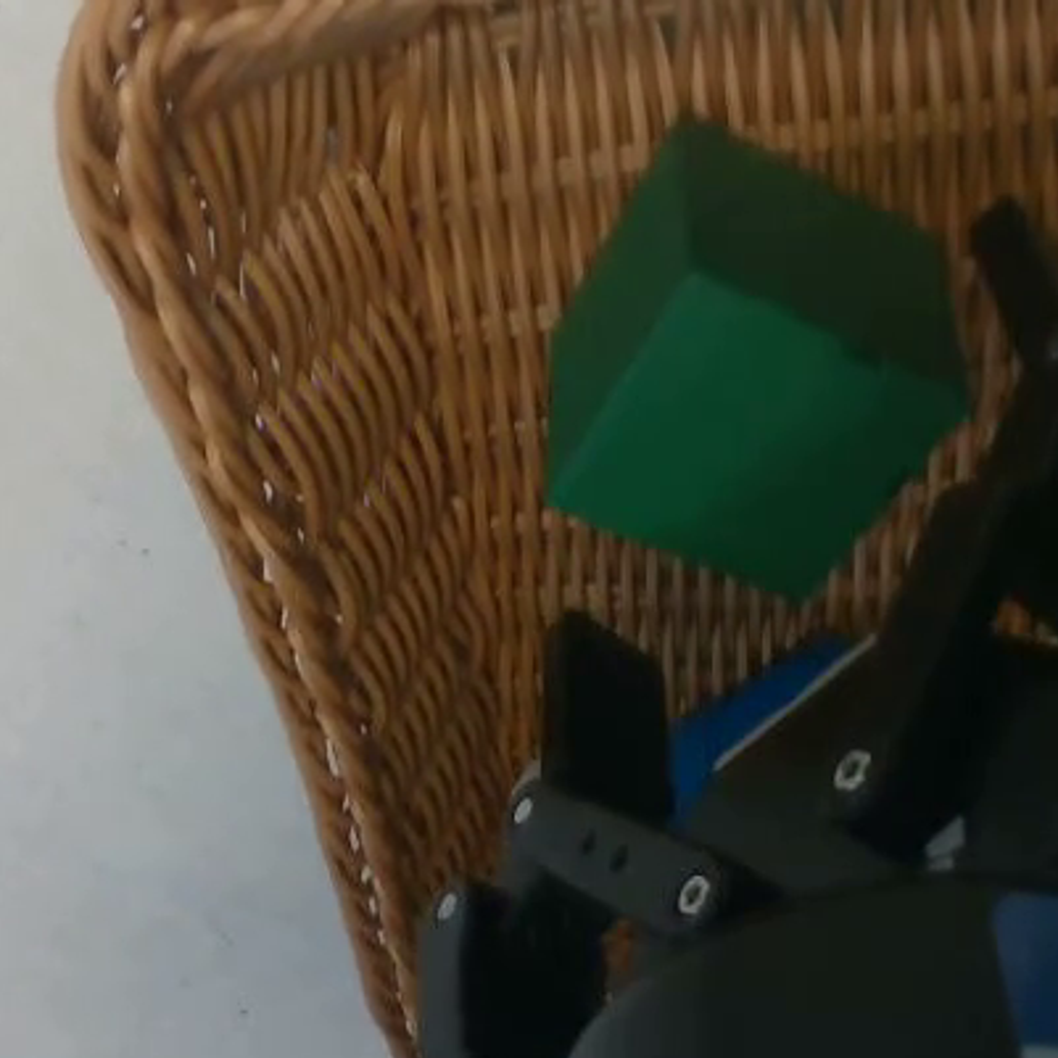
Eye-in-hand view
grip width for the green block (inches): 2.6
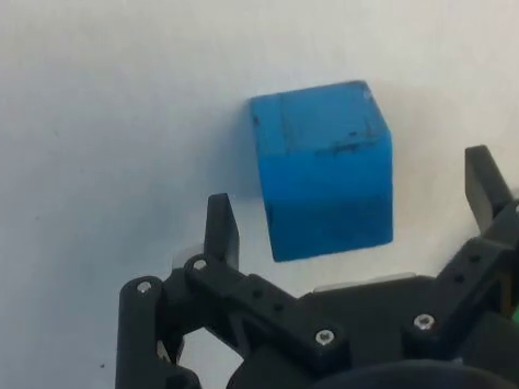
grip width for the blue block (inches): 1.8
